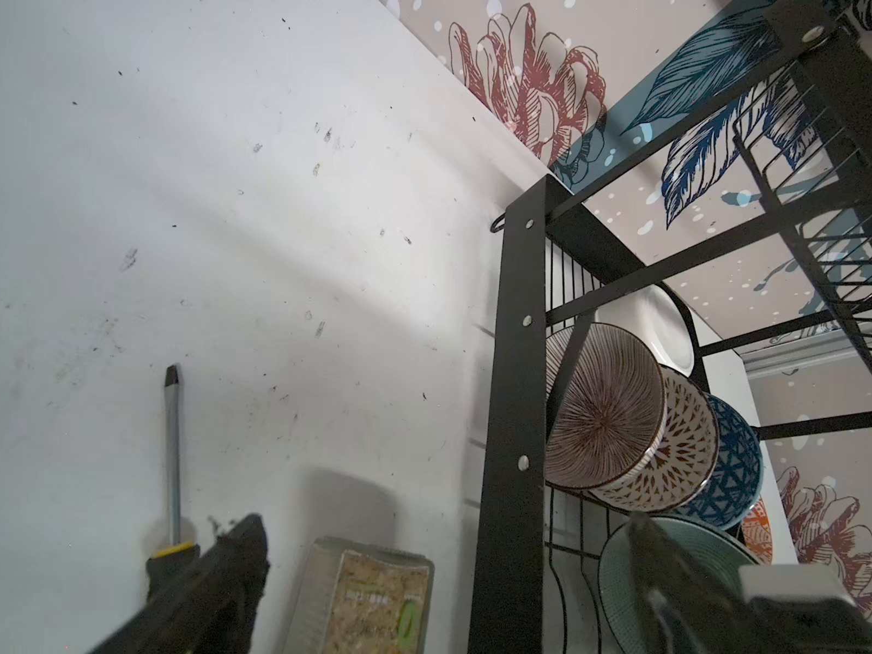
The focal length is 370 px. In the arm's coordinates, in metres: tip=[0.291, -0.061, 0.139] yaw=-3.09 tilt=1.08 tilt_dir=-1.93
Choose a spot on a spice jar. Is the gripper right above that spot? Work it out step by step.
Spice jar: pixel (369, 594)
Spot straight below the gripper: (284, 529)
Gap right in the picture ≈ 0.025 m
Gap up in the picture ≈ -0.022 m
Picture right, in the arm's axes = (cos(yaw), sin(yaw)) = (cos(-3.09), sin(-3.09)) = (-0.999, -0.052)
Picture up, in the arm's axes = (-sin(yaw), cos(yaw)) = (0.052, -0.999)
Move = gap right × picture right + gap up × picture up = 0.025 × (-0.999, -0.052) + (-0.022) × (0.052, -0.999) = (-0.026, 0.021) m
Goal = tip + move = (0.291, -0.061) + (-0.026, 0.021) = (0.265, -0.040) m
Length of the move = √((-0.026)² + 0.021²) = 0.033 m
Lined up (within 0.02 m)? 0.033 ≥ 0.02, so no
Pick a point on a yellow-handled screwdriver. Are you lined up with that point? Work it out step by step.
Yellow-handled screwdriver: pixel (171, 453)
Spot straight below the gripper: (284, 529)
Gap right in the picture ≈ -0.056 m
Gap up in the picture ≈ 0.029 m
Picture right, in the arm's axes = (cos(yaw), sin(yaw)) = (cos(-3.09), sin(-3.09)) = (-0.999, -0.052)
Picture up, in the arm's axes = (-sin(yaw), cos(yaw)) = (0.052, -0.999)
Move = gap right × picture right + gap up × picture up = -0.056 × (-0.999, -0.052) + 0.029 × (0.052, -0.999) = (0.057, -0.026) m
Goal = tip + move = (0.291, -0.061) + (0.057, -0.026) = (0.348, -0.087) m
Length of the move = √(0.057² + (-0.026)²) = 0.063 m
Lined up (within 0.02 m)? 0.063 ≥ 0.02, so no
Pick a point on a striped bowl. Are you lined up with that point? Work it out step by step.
Striped bowl: pixel (601, 407)
Spot straight below the gripper: (284, 529)
Gap right in the picture ≈ 0.205 m
Gap up in the picture ≈ 0.076 m
Picture right, in the arm's axes = (cos(yaw), sin(yaw)) = (cos(-3.09), sin(-3.09)) = (-0.999, -0.052)
Picture up, in the arm's axes = (-sin(yaw), cos(yaw)) = (0.052, -0.999)
Move = gap right × picture right + gap up × picture up = 0.205 × (-0.999, -0.052) + 0.076 × (0.052, -0.999) = (-0.201, -0.087) m
Goal = tip + move = (0.291, -0.061) + (-0.201, -0.087) = (0.090, -0.148) m
Length of the move = √((-0.201)² + (-0.087)²) = 0.219 m
Lined up (within 0.02 m)? 0.219 ≥ 0.02, so no
